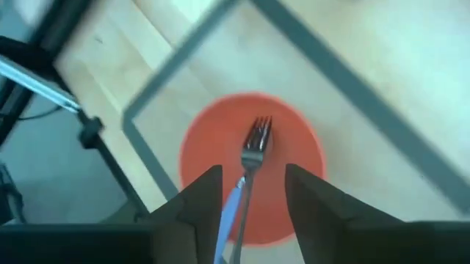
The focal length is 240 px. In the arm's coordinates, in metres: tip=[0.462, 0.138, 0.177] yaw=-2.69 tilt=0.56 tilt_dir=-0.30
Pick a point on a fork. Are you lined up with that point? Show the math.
Fork: pixel (248, 172)
Where the gripper would land: (308, 151)
Error right in the image ~ -0.054 m
Error up in the image ~ -0.020 m
Image right, in the arm's axes = (cos(yaw), sin(yaw)) = (cos(-2.69), sin(-2.69)) = (-0.900, -0.436)
Image up, in the arm's axes = (-sin(yaw), cos(yaw)) = (0.436, -0.900)
Move = error right * image right + error up * image up = -0.054 * (-0.900, -0.436) + (-0.020) * (0.436, -0.900) = (0.040, 0.042) m
New position = tip + move = (0.462, 0.138) + (0.040, 0.042) = (0.502, 0.180) m
Distance to move = sqrt(0.040**2 + 0.042**2) = 0.058 m
Lined up (within 0.02 m)? 0.058 >= 0.02, so no
